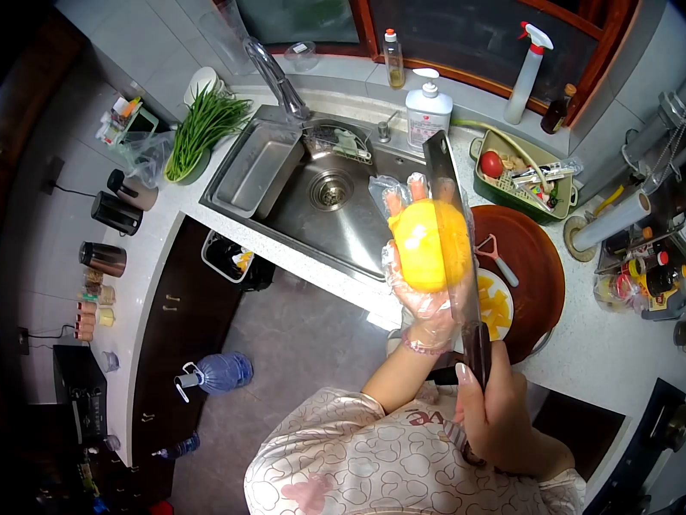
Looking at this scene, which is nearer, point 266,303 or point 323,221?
point 323,221

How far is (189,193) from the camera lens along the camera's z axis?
2.939ft

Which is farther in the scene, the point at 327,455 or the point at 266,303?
the point at 266,303

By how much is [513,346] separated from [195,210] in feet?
3.60

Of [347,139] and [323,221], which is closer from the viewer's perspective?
[347,139]

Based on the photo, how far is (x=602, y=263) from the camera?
0.49 metres

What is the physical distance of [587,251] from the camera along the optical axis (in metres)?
0.52

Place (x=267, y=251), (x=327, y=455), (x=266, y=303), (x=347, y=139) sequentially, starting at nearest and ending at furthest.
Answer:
1. (x=327, y=455)
2. (x=267, y=251)
3. (x=347, y=139)
4. (x=266, y=303)

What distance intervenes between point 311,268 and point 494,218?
1.651ft

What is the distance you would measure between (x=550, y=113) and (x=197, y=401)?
7.163ft

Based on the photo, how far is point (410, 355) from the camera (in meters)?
0.33

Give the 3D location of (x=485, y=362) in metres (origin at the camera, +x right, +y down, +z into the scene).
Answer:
(0.111, 0.083, 0.174)

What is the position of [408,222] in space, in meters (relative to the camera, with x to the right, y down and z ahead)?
(0.064, -0.035, 0.253)

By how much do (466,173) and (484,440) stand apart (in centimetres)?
69.4

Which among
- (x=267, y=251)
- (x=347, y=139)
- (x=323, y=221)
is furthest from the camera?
(x=323, y=221)

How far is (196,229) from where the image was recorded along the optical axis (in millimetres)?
1041

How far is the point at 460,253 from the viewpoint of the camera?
23.8 cm

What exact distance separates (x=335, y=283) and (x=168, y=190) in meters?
0.87

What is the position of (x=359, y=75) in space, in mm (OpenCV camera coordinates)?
(39, -573, 686)

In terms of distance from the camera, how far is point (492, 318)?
524 millimetres

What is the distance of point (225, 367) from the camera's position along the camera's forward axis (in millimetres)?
1300

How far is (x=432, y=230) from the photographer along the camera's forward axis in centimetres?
24.3

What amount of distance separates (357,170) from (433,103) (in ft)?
1.55
